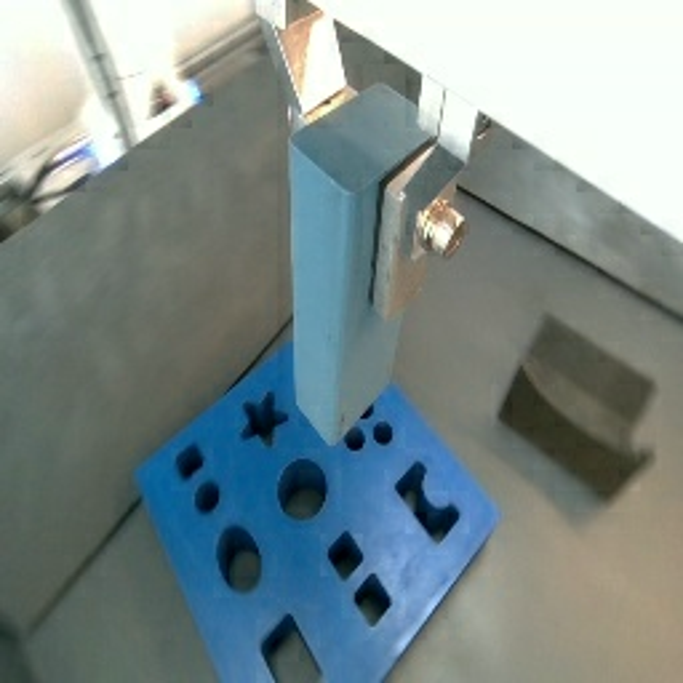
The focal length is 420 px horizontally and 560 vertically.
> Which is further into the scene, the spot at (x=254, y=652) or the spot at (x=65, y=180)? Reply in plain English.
The spot at (x=65, y=180), I'd say.
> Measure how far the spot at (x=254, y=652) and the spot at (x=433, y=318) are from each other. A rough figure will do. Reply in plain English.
Roughly 0.34 meters.
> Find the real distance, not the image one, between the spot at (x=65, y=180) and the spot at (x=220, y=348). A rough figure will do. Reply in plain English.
The distance is about 0.38 meters.
